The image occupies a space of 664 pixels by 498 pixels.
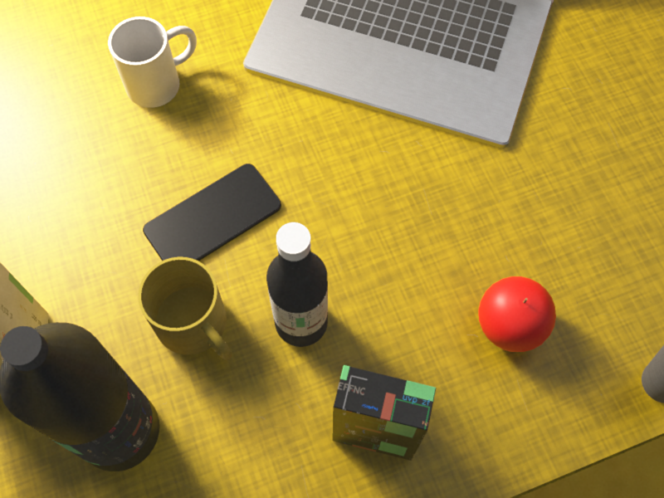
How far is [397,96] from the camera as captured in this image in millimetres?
1055

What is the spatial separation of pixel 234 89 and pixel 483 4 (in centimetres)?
34.8

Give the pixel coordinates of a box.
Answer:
[381,412]

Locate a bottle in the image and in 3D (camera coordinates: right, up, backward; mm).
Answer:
[298,288], at (-32, -37, -793)

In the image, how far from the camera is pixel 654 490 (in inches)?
67.03

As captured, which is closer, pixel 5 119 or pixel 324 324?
pixel 324 324

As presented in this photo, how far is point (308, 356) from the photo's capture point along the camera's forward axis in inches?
36.79

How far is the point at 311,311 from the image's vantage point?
2.752ft

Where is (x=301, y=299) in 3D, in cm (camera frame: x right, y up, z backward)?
(-2.9, -4.8, -80.6)

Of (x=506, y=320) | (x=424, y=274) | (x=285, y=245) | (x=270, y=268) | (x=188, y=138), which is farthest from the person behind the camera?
(x=188, y=138)

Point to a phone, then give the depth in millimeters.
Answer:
(213,216), 993 millimeters

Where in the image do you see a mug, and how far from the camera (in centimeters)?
(155, 72), 100.3 centimeters

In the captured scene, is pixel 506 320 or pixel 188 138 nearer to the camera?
pixel 506 320

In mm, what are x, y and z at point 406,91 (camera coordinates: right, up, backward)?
(93, 198, -1058)

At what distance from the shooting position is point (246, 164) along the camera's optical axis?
1021mm

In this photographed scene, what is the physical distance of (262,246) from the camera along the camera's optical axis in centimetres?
98.7

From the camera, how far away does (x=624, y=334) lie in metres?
0.945

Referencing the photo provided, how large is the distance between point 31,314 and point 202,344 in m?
0.183

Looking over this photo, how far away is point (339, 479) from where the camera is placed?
0.882 metres

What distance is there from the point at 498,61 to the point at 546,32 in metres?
0.090

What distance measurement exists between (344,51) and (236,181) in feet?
0.750
